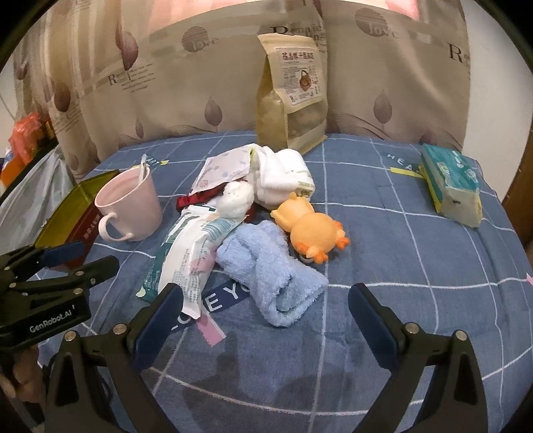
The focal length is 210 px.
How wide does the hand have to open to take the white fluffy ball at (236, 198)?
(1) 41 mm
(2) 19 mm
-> (1)
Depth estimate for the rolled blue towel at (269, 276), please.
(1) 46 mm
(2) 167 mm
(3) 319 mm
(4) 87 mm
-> (2)
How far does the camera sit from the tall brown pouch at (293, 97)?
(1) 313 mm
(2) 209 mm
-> (1)
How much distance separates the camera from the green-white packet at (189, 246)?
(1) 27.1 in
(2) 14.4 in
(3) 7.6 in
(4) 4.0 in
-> (3)
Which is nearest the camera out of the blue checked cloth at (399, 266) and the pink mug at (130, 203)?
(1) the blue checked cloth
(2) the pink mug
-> (1)
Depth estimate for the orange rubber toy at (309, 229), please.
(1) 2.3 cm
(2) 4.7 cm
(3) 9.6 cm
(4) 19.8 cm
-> (4)
